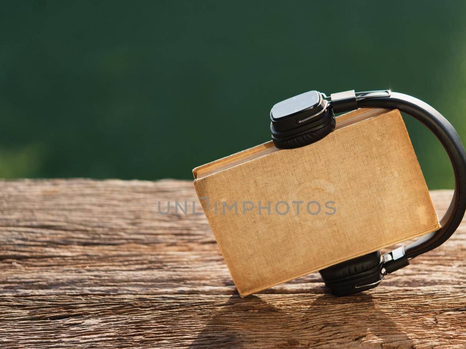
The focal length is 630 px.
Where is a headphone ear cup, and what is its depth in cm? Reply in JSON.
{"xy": [353, 274], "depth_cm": 57.5}
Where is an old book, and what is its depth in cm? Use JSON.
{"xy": [315, 200], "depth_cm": 55.5}
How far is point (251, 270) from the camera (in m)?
0.57
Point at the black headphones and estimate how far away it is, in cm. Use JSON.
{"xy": [322, 121], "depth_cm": 53.6}
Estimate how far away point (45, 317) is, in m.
0.59
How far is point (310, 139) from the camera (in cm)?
53.9
